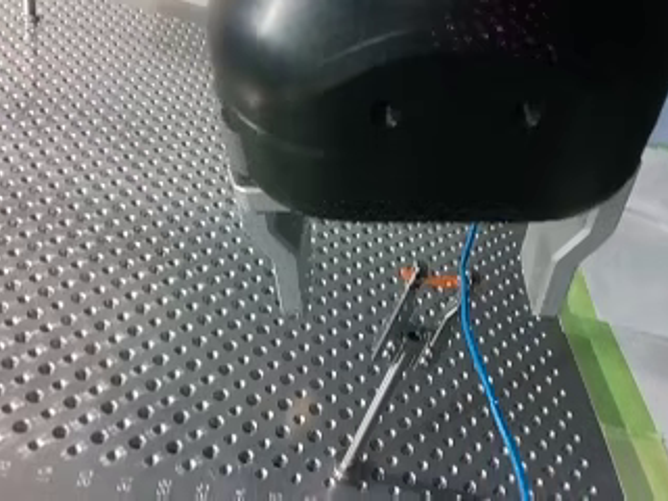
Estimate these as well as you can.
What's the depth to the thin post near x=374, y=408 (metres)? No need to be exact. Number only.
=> 0.33
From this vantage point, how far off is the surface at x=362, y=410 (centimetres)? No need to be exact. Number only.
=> 41
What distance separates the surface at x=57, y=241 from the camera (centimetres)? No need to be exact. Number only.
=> 46
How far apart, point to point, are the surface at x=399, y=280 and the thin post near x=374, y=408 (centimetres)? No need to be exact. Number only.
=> 20
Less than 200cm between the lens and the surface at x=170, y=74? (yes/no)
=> yes
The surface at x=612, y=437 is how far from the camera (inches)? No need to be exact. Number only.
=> 18
